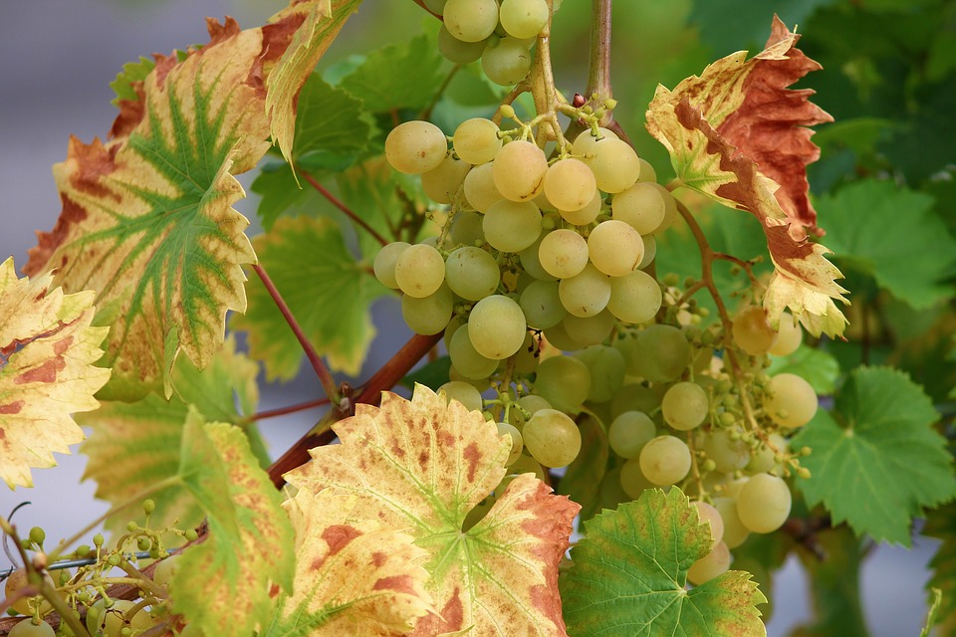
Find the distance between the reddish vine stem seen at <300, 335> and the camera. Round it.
Approximately 15 inches
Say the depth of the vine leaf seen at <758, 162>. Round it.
Approximately 14 inches
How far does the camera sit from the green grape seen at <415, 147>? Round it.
Approximately 14 inches
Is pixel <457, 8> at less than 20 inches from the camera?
Yes
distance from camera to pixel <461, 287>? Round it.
Approximately 14 inches
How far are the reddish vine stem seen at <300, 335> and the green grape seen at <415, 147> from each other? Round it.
Approximately 3 inches
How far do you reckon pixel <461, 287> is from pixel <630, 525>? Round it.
Approximately 3 inches
